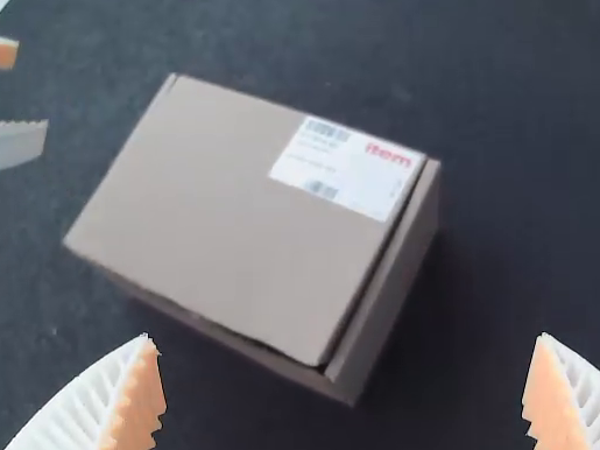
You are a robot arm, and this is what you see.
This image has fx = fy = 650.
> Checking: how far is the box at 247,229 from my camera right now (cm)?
Roughly 32.3cm.
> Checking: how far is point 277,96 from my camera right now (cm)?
Roughly 47.8cm.
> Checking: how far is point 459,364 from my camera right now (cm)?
Roughly 37.2cm.
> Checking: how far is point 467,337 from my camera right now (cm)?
Roughly 37.8cm.
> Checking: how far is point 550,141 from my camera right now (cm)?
Roughly 42.4cm.
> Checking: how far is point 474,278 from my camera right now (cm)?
Roughly 39.3cm.
